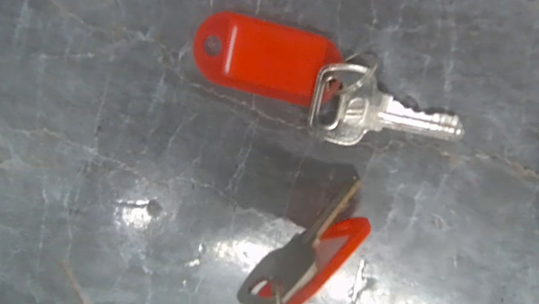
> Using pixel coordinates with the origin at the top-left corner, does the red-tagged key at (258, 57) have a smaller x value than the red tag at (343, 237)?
yes
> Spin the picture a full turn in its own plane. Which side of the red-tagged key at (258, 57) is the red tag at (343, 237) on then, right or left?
right
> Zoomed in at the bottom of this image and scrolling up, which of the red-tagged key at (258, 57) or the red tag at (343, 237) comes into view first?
the red tag
